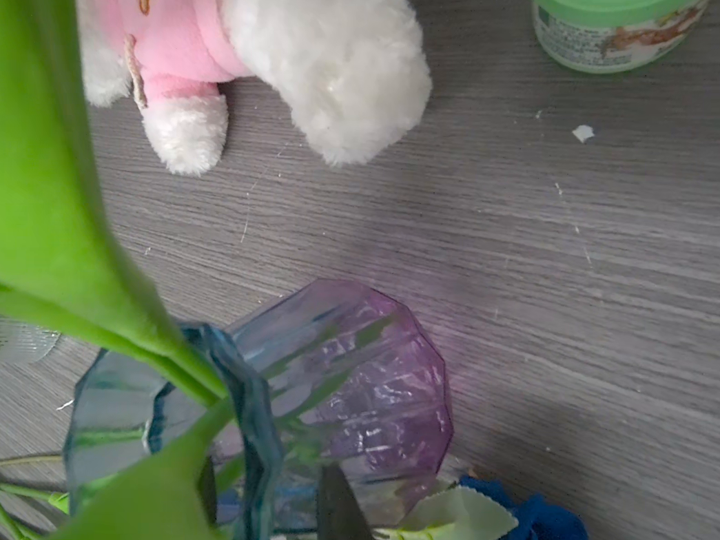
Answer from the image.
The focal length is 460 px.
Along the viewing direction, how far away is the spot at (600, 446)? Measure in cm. approx. 20.3 cm
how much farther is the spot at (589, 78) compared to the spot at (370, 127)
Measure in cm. approx. 2.8 cm
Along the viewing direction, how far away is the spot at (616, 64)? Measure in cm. approx. 20.3 cm
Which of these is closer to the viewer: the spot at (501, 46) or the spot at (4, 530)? the spot at (501, 46)
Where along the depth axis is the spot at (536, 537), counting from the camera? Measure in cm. approx. 17.9 cm
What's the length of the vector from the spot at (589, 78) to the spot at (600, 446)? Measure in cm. approx. 14.3 cm
